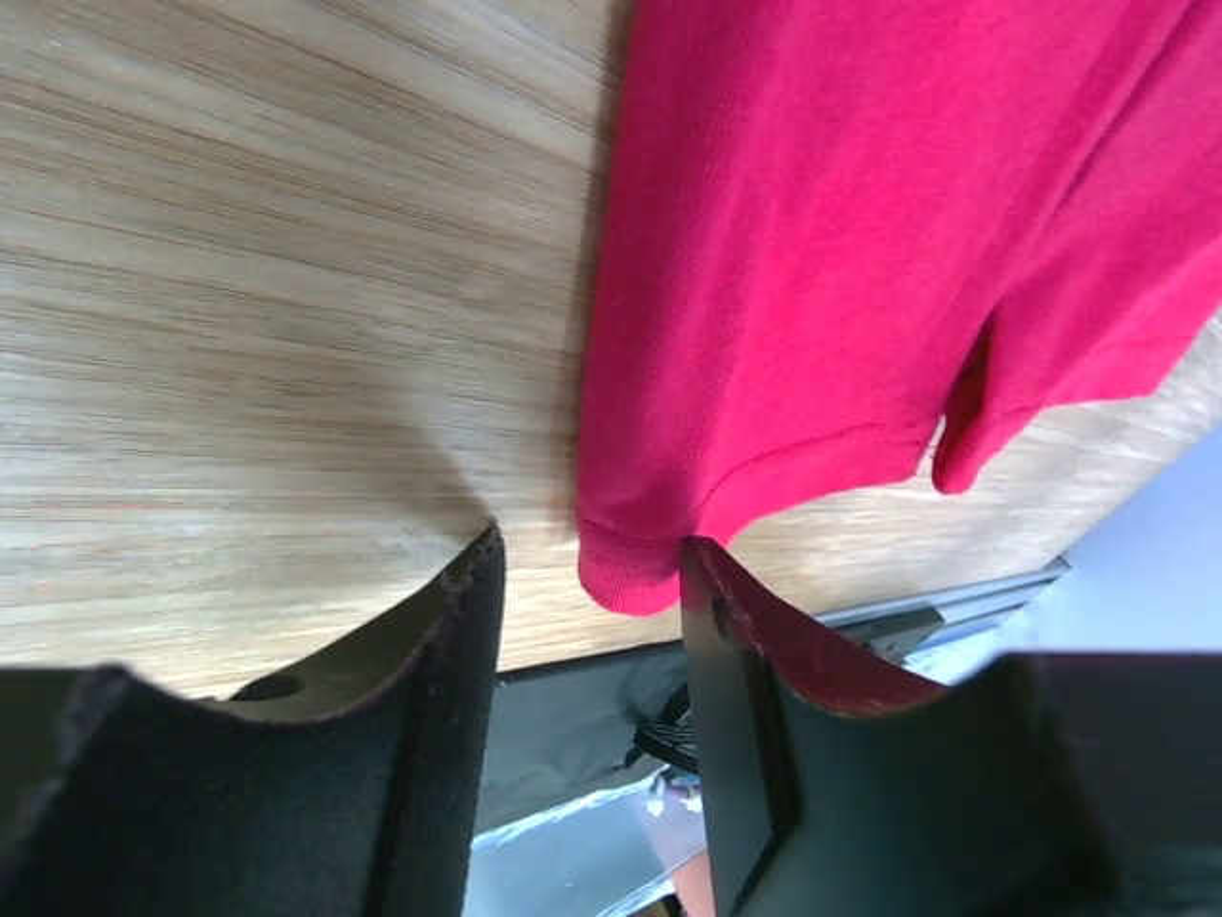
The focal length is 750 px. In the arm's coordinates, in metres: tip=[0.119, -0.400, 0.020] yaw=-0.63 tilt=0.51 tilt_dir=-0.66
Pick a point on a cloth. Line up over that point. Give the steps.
Cloth: at (892, 218)
Going straight down, the gripper lands at: (596, 554)
Gap right in the picture ≈ 0.059 m
Gap up in the picture ≈ 0.055 m
Picture right, in the arm's axes = (cos(yaw), sin(yaw)) = (cos(-0.63), sin(-0.63)) = (0.808, -0.589)
Picture up, in the arm's axes = (-sin(yaw), cos(yaw)) = (0.589, 0.808)
Move = gap right * picture right + gap up * picture up = 0.059 * (0.808, -0.589) + 0.055 * (0.589, 0.808) = (0.080, 0.010) m
Goal = tip + move = (0.119, -0.400) + (0.080, 0.010) = (0.199, -0.390) m
Distance to move = sqrt(0.080^2 + 0.010^2) = 0.081 m
Already lined up (within 0.02 m)? 0.081 >= 0.02, so no
